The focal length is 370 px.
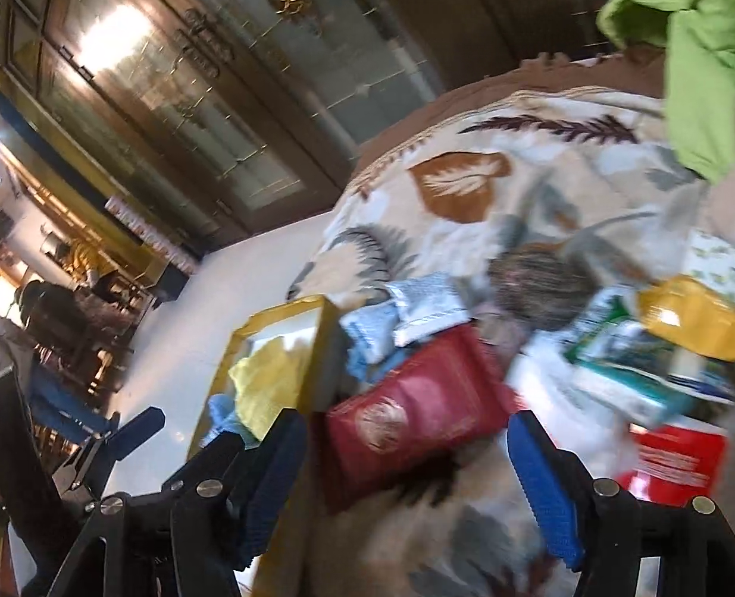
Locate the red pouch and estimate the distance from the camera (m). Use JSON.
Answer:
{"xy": [419, 414], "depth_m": 0.227}

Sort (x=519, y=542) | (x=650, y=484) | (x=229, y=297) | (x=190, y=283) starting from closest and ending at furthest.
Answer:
1. (x=650, y=484)
2. (x=519, y=542)
3. (x=229, y=297)
4. (x=190, y=283)

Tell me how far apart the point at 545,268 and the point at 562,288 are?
0.66 inches

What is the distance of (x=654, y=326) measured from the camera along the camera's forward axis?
0.145 metres

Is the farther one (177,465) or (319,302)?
(177,465)

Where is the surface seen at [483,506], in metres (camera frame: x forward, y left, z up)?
(0.193, -0.070, -0.129)

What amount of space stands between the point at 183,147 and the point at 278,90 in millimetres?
752

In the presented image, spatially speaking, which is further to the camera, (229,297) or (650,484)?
(229,297)

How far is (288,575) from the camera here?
22.1 cm

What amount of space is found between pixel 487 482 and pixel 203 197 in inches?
83.37

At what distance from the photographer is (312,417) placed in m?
0.290

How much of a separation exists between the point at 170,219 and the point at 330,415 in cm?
249.3

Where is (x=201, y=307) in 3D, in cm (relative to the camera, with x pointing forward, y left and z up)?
(198.0, 96.8, -4.0)

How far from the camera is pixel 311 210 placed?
66.02 inches

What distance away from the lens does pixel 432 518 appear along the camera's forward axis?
0.201m

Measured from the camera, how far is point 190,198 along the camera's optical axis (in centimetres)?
197.6

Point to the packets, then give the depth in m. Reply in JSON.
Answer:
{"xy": [621, 361], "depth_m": 0.152}

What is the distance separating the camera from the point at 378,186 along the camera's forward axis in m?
0.488

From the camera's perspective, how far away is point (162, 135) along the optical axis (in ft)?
5.031
